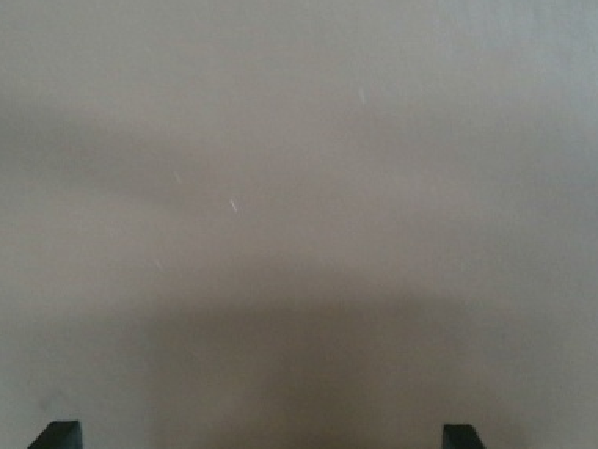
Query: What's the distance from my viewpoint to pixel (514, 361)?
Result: around 41.2 cm
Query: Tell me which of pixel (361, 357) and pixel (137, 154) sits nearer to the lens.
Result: pixel (137, 154)
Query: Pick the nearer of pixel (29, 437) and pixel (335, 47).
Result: pixel (335, 47)
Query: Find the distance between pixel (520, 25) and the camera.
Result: around 32.7 cm
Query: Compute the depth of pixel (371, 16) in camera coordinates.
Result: around 32.0 cm
